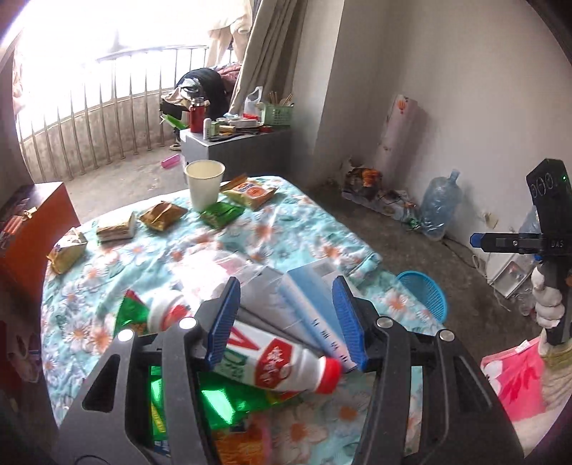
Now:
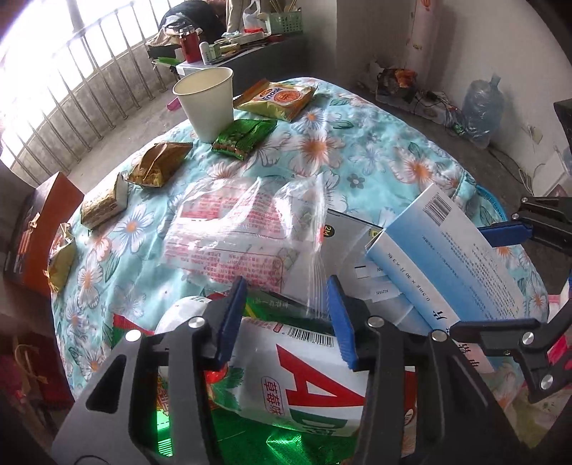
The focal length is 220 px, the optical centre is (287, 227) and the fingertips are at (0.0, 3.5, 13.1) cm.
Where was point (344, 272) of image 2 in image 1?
[260, 295]
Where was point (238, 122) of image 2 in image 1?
[220, 203]
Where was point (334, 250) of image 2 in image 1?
[258, 283]
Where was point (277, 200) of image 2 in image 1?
[233, 257]
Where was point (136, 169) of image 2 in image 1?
[147, 214]
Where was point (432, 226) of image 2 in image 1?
[317, 276]
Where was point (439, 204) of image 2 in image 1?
[326, 267]
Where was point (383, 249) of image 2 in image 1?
[285, 284]
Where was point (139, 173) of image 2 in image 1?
[149, 217]
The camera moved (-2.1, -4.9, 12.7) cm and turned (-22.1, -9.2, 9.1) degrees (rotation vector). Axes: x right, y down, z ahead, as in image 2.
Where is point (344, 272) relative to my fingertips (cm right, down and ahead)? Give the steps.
Match in image 1: (260, 295)
Lens distortion: small
Corrected for the turn = (260, 295) rotated by (22.1, 9.2, -9.1) degrees = (300, 209)
Disparity in y = 209 - 272 = -63 px
Pixels from centre = 209 - 227 = -18 px
Depth = (focal length * move down - pixels from centre * move ahead) / disparity = (220 * (-4.9) - (-18) * 12.7) / (-63) = (-1078 - (-228.6)) / (-63) = -849.4 / (-63) = 13.5 cm
Right of the camera = (x - centre x) * depth / focal length = (344 - 287) * 13.5 / 220 = 3.5 cm
Down from the camera = (y - centre y) * depth / focal length = (272 - 227) * 13.5 / 220 = 2.8 cm
Offset = (right, down, depth) - fingertips = (3.5, 2.8, 13.5) - (0.0, 3.5, 13.1) = (3.5, -0.7, 0.4) cm
Between the fingers? maybe
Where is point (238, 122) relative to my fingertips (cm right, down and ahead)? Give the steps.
Match in image 1: (220, 203)
Lens distortion: too large to triangulate
Depth by eye ~ 24.8 cm
Right of the camera ~ -6.2 cm
Down from the camera ~ -13.2 cm
Offset = (right, down, depth) - fingertips = (-6.2, -13.2, 24.8) - (0.0, 3.5, 13.1) = (-6.2, -16.7, 11.7) cm
Between the fingers? no
